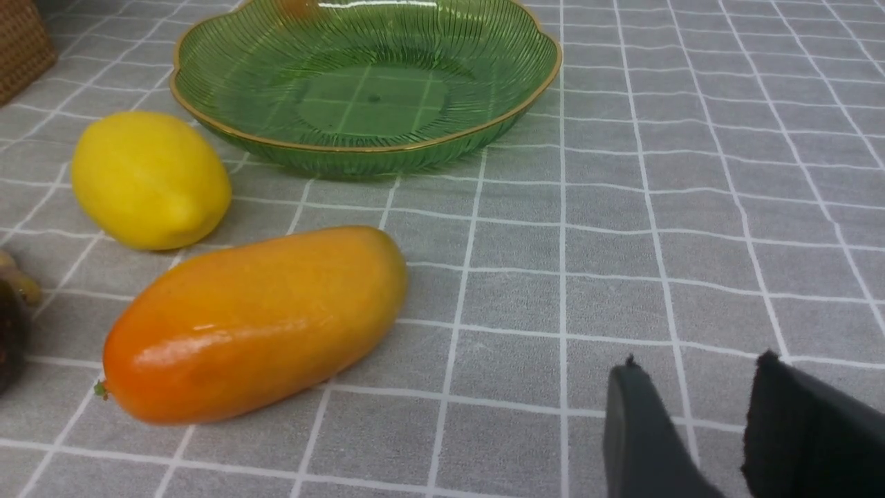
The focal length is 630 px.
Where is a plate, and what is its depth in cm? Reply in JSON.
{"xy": [357, 88], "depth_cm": 44.4}
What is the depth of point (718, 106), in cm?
43.4
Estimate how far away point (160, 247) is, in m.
0.30
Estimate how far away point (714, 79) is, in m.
0.46
